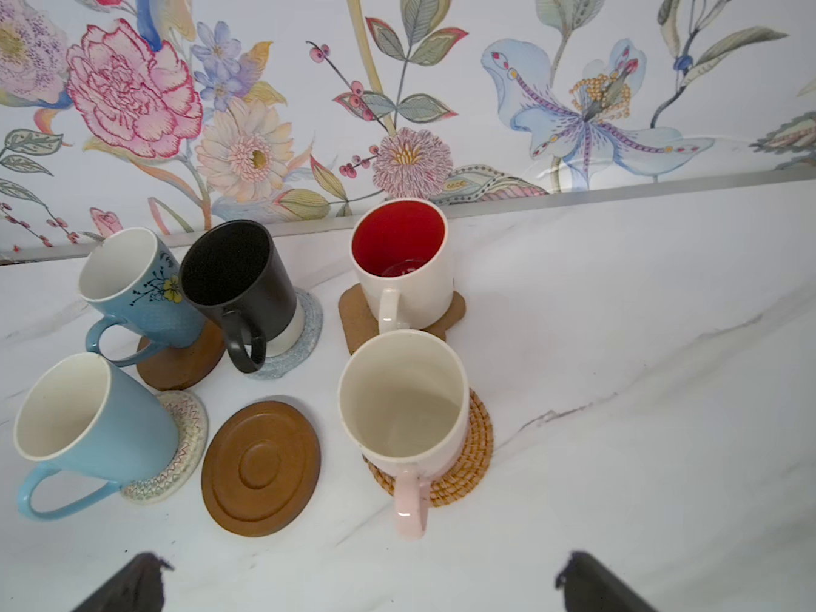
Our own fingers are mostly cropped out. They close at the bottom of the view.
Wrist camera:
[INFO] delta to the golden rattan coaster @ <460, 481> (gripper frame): 0.075 m to the right / 0.138 m down / 0.177 m forward
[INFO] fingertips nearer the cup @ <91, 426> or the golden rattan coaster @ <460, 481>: the golden rattan coaster
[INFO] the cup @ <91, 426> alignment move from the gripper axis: 0.197 m to the left / 0.091 m down
